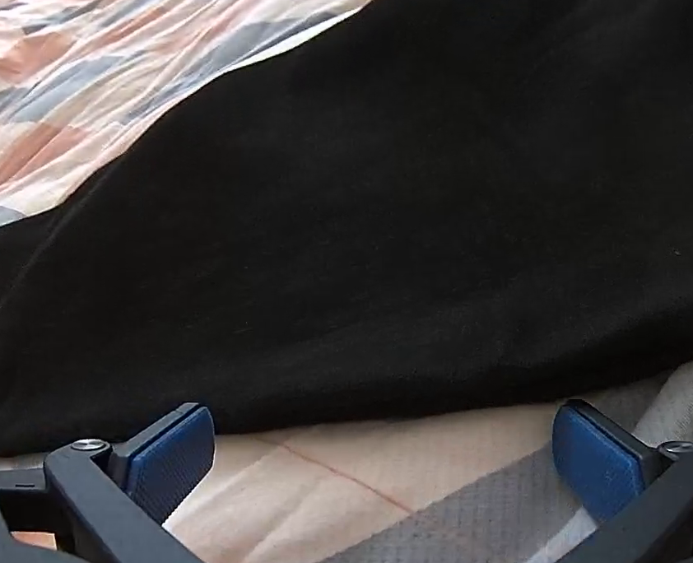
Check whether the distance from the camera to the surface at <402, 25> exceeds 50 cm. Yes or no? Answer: No.
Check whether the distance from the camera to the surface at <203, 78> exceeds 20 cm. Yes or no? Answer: Yes.
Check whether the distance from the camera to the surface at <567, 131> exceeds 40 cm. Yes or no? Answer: No.
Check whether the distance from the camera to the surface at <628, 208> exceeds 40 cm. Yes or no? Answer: No.
